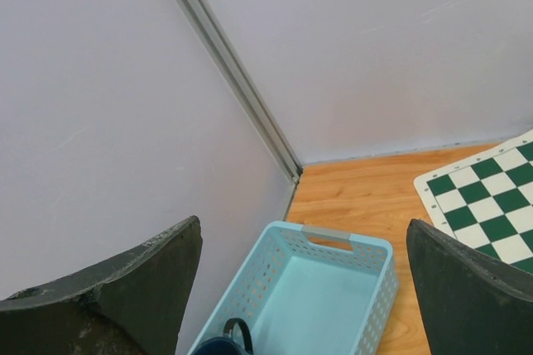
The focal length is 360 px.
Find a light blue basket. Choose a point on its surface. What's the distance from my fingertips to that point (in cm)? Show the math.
Where the fingertips would meet: at (304, 226), depth: about 14.9 cm
Light blue basket: at (312, 292), depth: about 53.7 cm
Forward = object depth - fingertip depth = 53.7 - 14.9 = 38.8 cm
Right of the fingertips: about 0.9 cm
Down from the fingertips: about 14.5 cm
Straight-line distance = sqrt(forward^2 + right^2 + down^2) = sqrt(38.8^2 + 0.9^2 + 14.5^2) = 41.4 cm
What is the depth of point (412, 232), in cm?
14.2
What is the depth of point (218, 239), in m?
0.578
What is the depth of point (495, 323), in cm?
8.1
